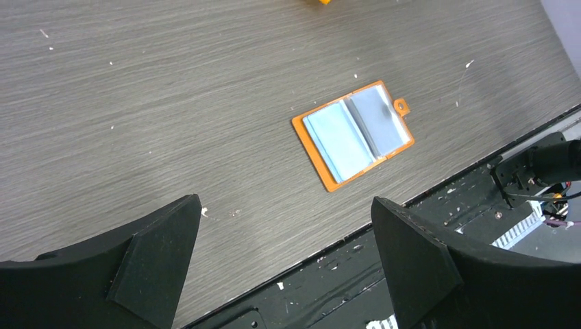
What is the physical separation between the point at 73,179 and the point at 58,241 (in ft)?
0.192

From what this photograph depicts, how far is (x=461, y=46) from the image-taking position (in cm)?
50.5

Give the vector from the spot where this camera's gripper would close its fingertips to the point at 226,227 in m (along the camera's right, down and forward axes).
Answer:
(-0.067, 0.050, 0.174)

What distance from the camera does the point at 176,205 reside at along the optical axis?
0.124 metres

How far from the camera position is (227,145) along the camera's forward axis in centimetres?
34.2

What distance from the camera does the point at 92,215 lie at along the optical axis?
28.6 centimetres

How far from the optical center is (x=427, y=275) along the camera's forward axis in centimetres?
9.0

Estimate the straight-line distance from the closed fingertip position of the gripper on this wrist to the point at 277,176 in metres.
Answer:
0.205

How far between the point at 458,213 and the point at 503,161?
13.3 cm

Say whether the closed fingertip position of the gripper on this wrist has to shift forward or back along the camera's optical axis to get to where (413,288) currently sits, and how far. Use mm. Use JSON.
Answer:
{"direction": "back", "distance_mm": 49}

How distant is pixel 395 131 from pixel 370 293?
21.4 cm

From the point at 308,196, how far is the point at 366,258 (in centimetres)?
10.8

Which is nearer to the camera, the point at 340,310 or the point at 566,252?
the point at 340,310

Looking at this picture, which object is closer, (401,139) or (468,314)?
(468,314)

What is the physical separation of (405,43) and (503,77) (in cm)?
21.1

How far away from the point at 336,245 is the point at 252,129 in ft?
0.572

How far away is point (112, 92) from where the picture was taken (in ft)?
1.029

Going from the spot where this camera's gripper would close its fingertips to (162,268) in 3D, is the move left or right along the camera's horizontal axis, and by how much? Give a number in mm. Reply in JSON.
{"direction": "left", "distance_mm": 43}

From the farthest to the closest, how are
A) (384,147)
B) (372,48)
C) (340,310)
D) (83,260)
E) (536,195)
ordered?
(536,195), (372,48), (384,147), (340,310), (83,260)

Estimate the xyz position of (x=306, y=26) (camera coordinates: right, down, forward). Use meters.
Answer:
(0.023, -0.193, 0.411)

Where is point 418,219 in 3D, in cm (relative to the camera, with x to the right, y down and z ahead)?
(4.6, 2.0, 10.7)

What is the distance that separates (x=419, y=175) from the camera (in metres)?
0.421

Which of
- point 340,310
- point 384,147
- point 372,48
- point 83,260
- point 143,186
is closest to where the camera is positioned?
point 83,260

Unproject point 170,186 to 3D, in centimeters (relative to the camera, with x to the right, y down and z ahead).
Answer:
(-12.7, 2.3, 31.3)

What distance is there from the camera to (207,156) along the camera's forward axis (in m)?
0.332

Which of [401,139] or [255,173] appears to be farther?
[401,139]

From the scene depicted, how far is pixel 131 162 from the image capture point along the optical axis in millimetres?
306
